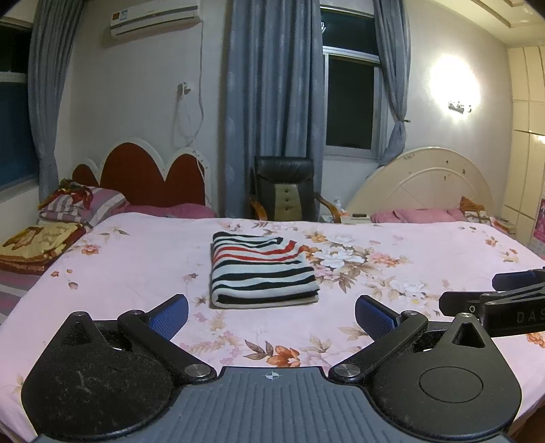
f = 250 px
Work out whether the pink floral bedsheet at (143, 259) or the spot at (146, 170) is the more distant one. -> the spot at (146, 170)
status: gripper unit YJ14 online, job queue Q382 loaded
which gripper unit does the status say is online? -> YJ14
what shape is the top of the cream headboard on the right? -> It has a rounded, arched top.
Which of pixel (313, 240) or pixel (189, 163) is the shorter distance from the camera? -> pixel (313, 240)
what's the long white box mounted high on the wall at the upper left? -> It's a wall-mounted air conditioner unit.
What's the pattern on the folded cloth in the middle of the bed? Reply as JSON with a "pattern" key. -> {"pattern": "stripes"}
